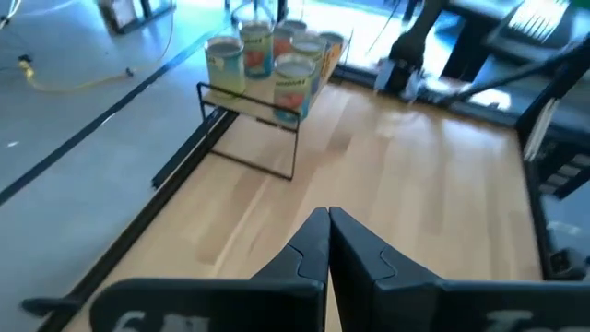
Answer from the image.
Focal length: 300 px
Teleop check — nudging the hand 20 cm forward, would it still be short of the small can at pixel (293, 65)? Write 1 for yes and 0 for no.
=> 1
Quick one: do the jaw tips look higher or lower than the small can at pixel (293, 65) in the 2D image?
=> Lower
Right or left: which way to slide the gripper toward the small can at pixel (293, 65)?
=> Left
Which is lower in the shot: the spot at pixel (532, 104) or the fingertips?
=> The fingertips
